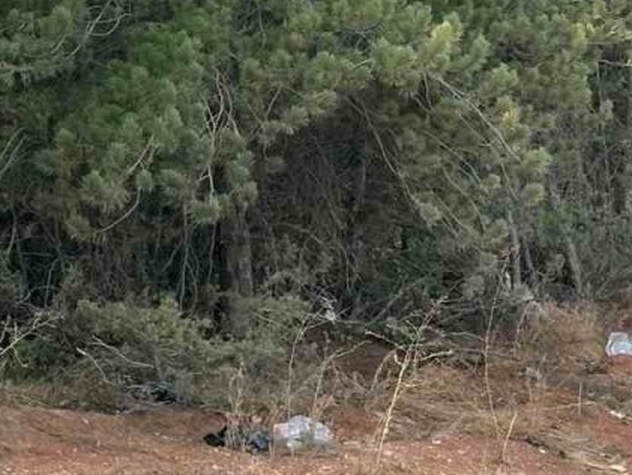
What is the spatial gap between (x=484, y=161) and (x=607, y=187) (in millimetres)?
8060

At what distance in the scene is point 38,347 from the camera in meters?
14.3

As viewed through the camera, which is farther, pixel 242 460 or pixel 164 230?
pixel 164 230

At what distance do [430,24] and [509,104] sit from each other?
101 cm

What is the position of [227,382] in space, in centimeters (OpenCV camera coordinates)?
(-67, 112, 1363)

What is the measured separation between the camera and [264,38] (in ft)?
44.7

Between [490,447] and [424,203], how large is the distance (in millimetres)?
2390

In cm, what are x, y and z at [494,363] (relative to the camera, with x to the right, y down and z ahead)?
(171, 120, 1664)

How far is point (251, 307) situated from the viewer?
14.3m

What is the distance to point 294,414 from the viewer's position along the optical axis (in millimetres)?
13359

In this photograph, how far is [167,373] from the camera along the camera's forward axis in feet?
44.2

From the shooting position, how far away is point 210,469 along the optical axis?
11.7m

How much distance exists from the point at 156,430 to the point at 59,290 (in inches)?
84.5

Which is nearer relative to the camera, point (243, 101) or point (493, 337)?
point (243, 101)

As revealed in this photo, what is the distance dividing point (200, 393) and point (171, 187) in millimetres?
1690

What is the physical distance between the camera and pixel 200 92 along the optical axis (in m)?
12.9

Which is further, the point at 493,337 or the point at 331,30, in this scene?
the point at 493,337

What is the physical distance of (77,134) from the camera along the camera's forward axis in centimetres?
1294

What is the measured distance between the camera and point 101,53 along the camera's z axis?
1366 centimetres

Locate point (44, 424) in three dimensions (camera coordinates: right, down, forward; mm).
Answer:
(-1870, 1303, 12447)

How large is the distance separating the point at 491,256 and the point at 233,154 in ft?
10.4
